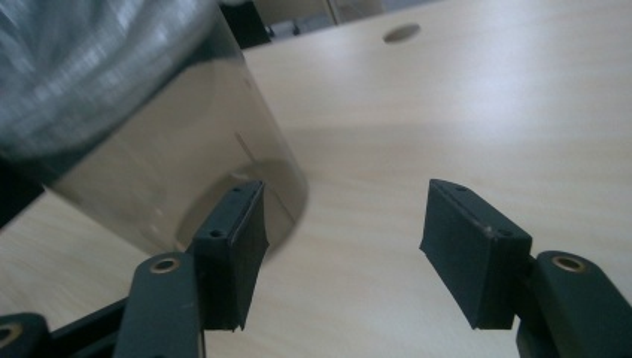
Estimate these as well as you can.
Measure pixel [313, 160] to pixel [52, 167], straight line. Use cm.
20.1 cm
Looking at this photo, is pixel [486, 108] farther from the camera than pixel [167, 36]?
yes
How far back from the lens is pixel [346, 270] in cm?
21.5 cm
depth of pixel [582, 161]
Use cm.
20.2 cm
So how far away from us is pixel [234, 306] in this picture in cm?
7.4 cm
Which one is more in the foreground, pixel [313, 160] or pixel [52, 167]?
pixel [52, 167]
